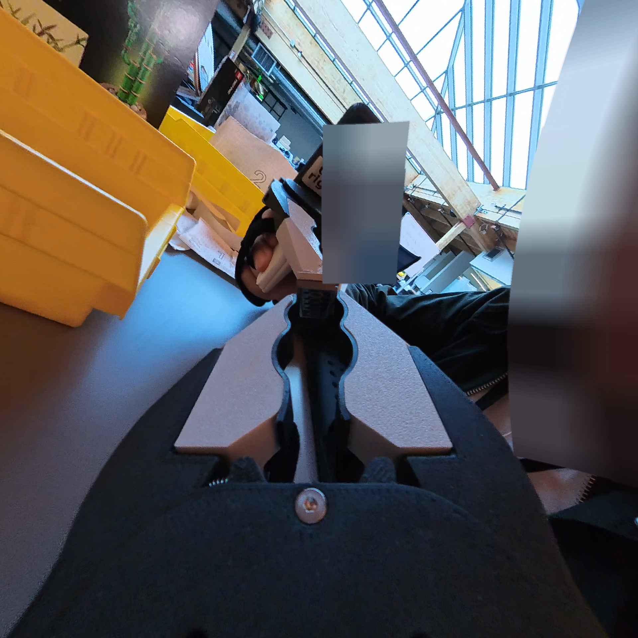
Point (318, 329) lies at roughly 425 mm from the camera.
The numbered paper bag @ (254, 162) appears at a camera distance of 593 mm.
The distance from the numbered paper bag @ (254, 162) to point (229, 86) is 730 mm.
